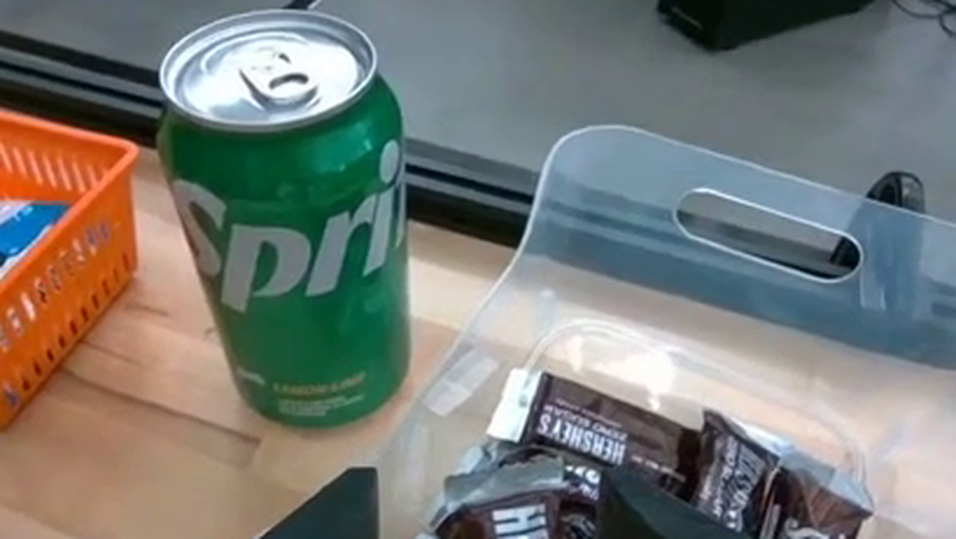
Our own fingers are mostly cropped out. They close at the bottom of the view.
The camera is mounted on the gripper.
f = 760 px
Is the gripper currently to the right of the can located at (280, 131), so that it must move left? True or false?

True

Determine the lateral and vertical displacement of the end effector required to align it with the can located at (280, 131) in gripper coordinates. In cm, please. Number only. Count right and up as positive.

(-4.7, 4.8)

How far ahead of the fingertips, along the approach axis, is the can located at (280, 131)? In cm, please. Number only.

9.0

